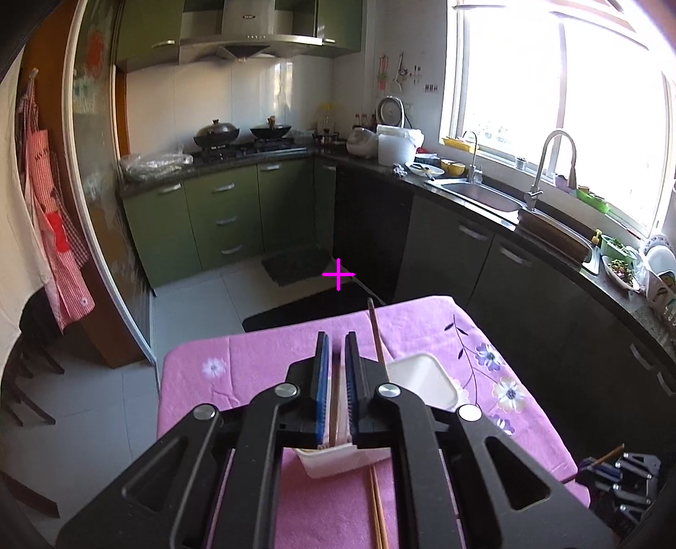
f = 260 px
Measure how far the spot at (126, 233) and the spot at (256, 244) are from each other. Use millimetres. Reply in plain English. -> 909 millimeters or so.
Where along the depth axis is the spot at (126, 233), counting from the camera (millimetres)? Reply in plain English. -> 1166 millimeters.
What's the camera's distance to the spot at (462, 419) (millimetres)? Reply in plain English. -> Its depth is about 62 millimeters.
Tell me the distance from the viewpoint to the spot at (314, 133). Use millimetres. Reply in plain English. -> Close to 1821 millimeters.
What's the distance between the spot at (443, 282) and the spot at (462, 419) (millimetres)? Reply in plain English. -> I'd say 1060 millimeters.
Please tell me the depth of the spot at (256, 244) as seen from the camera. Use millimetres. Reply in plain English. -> It's about 1757 millimeters away.
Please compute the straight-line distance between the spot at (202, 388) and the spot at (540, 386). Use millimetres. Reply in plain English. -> Around 1070 millimeters, point to point.
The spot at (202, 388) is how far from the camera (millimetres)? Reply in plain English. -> It's 338 millimeters away.
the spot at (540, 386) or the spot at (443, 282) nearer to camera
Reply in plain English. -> The spot at (540, 386) is closer to the camera.
